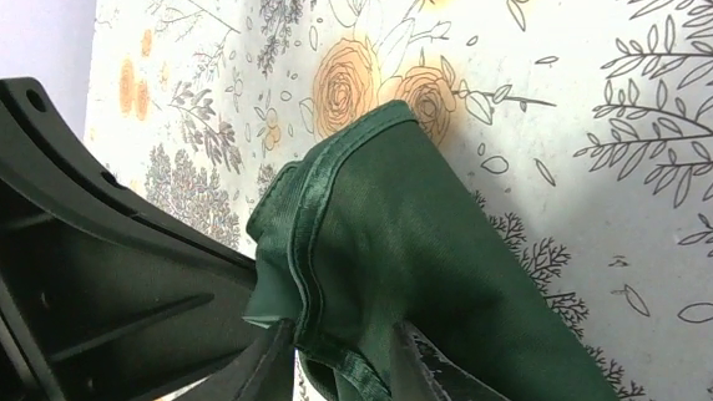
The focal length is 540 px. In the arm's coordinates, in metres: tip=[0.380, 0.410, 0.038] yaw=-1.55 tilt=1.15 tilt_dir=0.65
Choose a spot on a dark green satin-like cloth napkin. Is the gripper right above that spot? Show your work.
Dark green satin-like cloth napkin: at (384, 252)
Spot straight below the gripper: (359, 327)
Error right in the picture: about 0.013 m
Error up in the picture: about 0.022 m
Picture right, in the arm's axes = (cos(yaw), sin(yaw)) = (cos(-1.55), sin(-1.55)) = (0.021, -1.000)
Picture up, in the arm's axes = (-sin(yaw), cos(yaw)) = (1.000, 0.021)
Move = error right * picture right + error up * picture up = 0.013 * (0.021, -1.000) + 0.022 * (1.000, 0.021) = (0.022, -0.013) m
New position = tip + move = (0.380, 0.410) + (0.022, -0.013) = (0.402, 0.397) m
Length of the move = sqrt(0.022^2 + (-0.013)^2) = 0.026 m
Lined up (within 0.02 m)? 0.026 >= 0.02, so no
